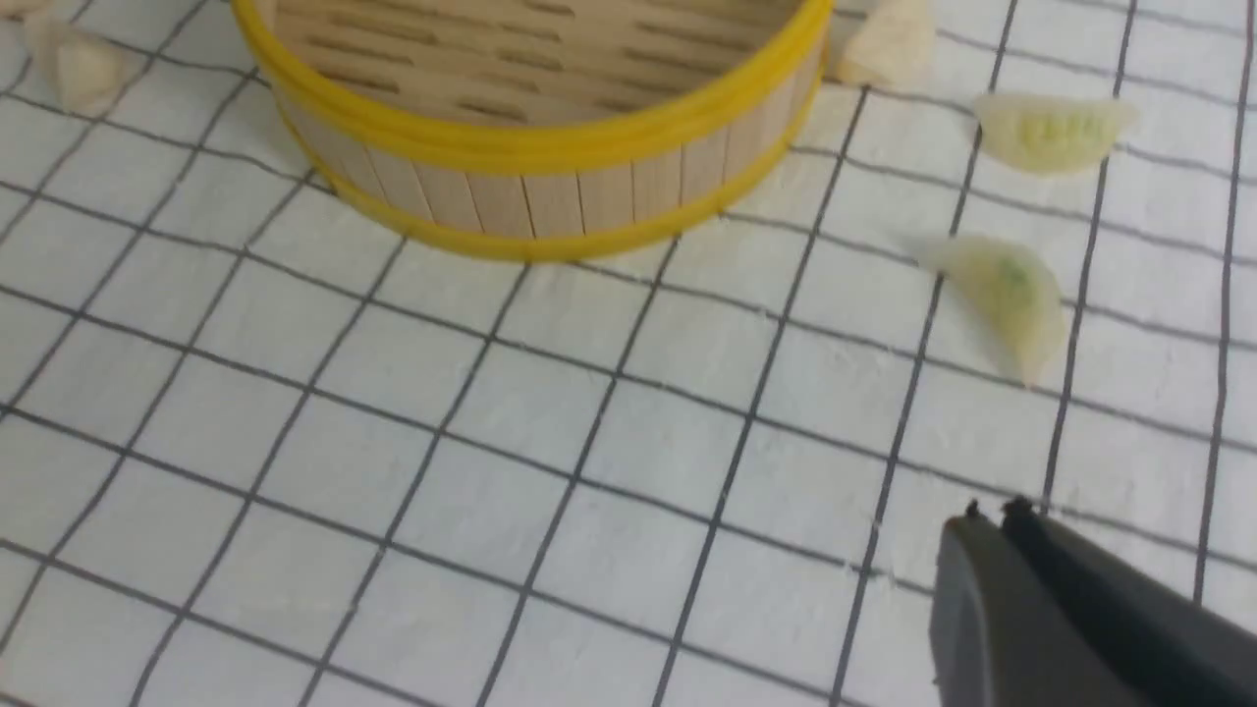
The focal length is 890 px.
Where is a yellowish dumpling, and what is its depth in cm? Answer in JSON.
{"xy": [1049, 134], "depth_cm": 32.9}
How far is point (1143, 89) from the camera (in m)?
0.37
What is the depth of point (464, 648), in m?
0.27
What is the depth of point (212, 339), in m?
0.32
